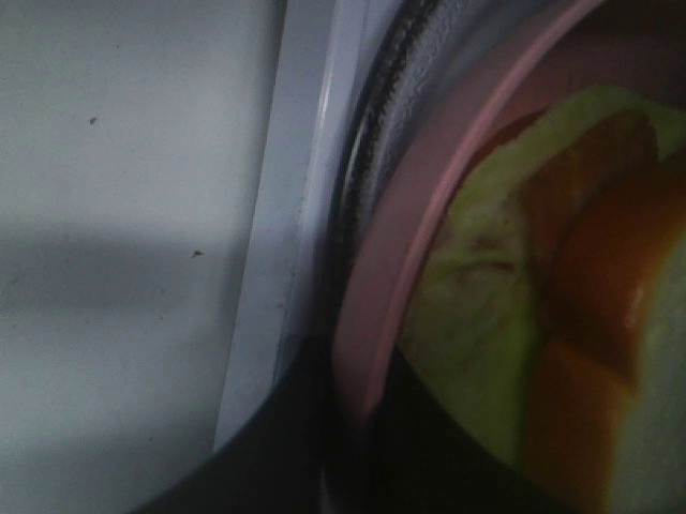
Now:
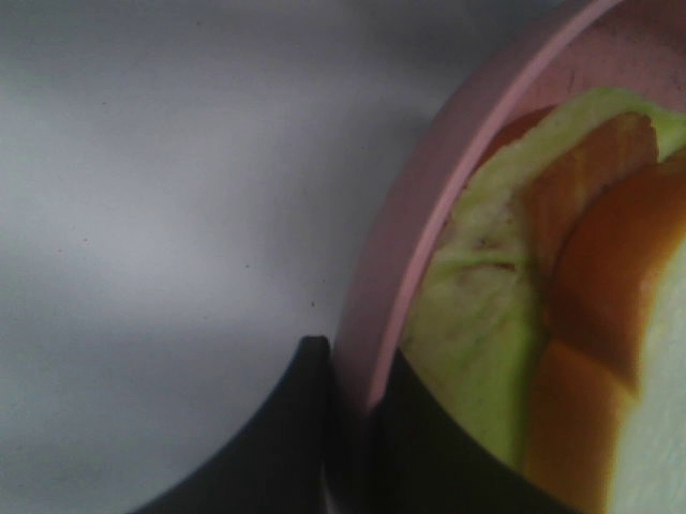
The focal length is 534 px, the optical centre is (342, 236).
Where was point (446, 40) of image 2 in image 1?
out of view
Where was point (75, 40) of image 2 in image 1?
out of view
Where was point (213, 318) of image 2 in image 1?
out of view
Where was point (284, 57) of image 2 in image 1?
out of view
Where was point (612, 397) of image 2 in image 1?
moved
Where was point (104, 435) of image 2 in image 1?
out of view
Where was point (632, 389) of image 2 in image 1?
moved
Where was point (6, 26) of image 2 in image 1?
out of view
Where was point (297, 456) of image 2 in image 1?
on the gripper
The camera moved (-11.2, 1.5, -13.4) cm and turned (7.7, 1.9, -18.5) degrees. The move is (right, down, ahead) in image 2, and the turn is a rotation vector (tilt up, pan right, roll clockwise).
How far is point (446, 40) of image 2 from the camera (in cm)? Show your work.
Match in image 1: out of view, so can't triangulate
Estimated depth ≈ 26.7 cm
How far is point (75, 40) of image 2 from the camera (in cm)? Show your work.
Match in image 1: out of view, so can't triangulate
Estimated depth ≈ 18.6 cm
